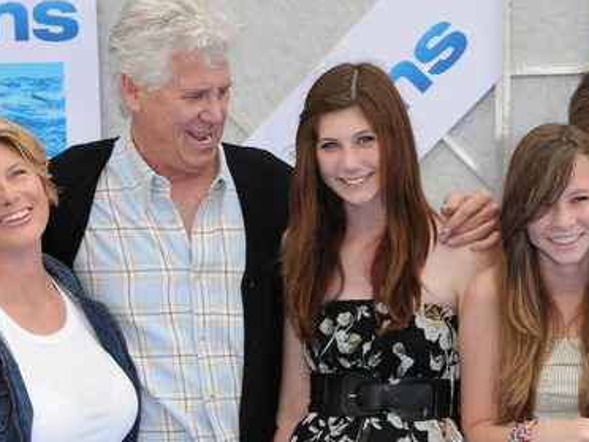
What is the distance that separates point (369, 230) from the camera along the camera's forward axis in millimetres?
2215

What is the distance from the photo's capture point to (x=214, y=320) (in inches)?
86.4

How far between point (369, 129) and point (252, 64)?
194cm

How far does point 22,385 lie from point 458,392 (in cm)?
90

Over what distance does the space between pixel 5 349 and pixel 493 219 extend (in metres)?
1.03

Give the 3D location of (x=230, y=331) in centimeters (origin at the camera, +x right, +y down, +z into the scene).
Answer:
(-14, 24, 221)

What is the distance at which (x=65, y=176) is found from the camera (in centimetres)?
229

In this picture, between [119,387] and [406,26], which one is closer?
[119,387]

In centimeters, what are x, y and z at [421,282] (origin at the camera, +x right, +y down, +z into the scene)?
(27, 13, 210)

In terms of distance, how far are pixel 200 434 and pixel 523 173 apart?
863 millimetres

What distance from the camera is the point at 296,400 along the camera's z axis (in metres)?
2.27

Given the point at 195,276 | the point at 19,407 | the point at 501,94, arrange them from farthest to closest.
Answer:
the point at 501,94 > the point at 195,276 > the point at 19,407

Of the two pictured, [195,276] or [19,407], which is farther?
[195,276]

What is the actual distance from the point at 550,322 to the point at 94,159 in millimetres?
1071

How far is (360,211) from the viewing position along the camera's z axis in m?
2.21

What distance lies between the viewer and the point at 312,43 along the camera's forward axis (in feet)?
13.0

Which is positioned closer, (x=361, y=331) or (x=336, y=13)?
(x=361, y=331)

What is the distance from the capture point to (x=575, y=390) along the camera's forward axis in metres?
1.98

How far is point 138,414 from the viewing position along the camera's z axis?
2.13 metres

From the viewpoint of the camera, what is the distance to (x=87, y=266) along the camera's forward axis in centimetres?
221

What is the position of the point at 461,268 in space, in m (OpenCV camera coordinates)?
(0.35, 0.10, 2.14)

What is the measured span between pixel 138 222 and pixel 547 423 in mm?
959

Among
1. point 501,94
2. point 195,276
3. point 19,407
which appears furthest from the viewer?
point 501,94
